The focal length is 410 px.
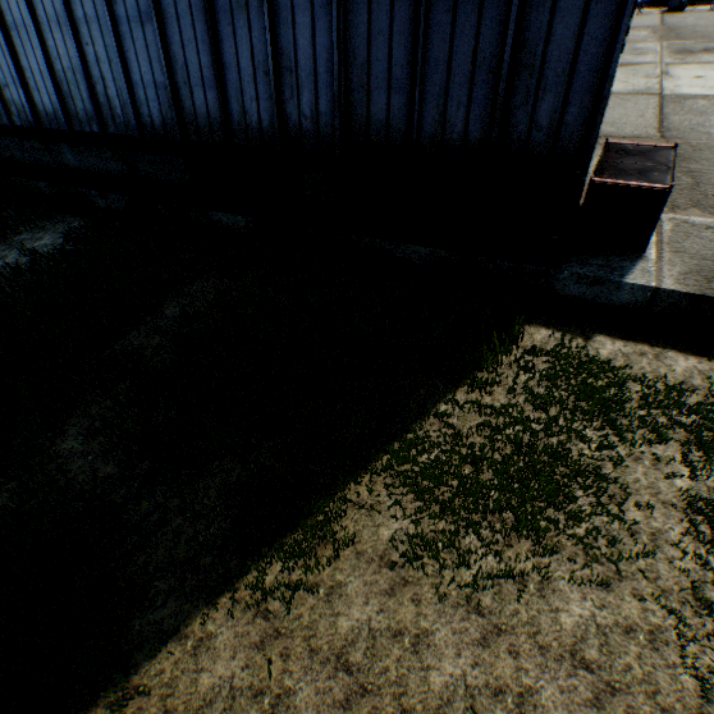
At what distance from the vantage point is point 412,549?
15.4 feet

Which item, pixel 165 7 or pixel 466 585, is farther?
pixel 165 7

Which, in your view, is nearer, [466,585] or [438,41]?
[466,585]

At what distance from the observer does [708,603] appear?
4047mm

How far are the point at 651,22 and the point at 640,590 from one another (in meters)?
30.5

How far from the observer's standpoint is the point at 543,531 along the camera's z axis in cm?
475

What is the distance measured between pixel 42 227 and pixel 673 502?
16010 mm

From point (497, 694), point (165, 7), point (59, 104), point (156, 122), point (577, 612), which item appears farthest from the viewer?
point (59, 104)

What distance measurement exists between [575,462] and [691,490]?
1.21 meters

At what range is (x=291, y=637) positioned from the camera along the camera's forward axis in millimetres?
4347

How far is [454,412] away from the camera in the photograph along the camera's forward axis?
6.01 m

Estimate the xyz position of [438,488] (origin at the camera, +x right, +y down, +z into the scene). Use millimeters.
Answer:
(1029, 1628, 5213)

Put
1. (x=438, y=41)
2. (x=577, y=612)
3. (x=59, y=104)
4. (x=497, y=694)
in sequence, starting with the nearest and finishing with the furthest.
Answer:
(x=497, y=694), (x=577, y=612), (x=438, y=41), (x=59, y=104)

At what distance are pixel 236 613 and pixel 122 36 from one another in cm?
1154

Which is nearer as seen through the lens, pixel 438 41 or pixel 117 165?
pixel 438 41

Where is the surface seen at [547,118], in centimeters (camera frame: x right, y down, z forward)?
(291, -366, 602)

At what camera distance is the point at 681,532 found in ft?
14.8

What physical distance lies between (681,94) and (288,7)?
13.4m

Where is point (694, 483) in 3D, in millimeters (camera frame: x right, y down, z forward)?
(4063, 1499, 4926)

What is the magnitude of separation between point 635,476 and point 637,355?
2.23 m

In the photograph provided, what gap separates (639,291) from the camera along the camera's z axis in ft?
21.6

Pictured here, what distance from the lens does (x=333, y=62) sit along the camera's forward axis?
23.2ft

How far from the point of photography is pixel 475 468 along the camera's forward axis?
5251mm
